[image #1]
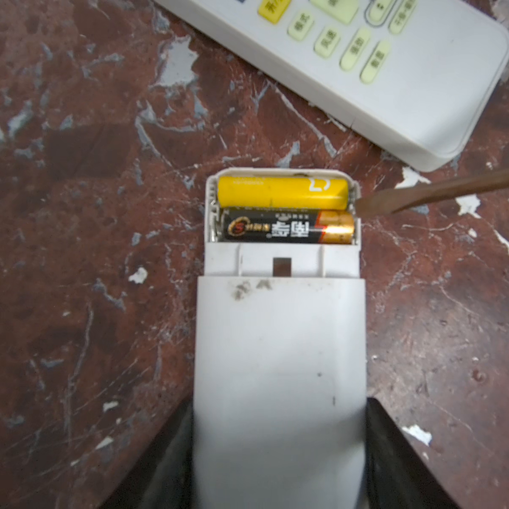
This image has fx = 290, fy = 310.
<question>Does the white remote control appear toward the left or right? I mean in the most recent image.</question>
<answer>right</answer>
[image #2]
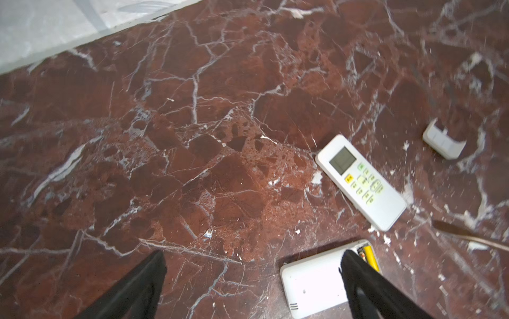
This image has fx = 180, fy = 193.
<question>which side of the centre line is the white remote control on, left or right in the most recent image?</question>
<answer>right</answer>
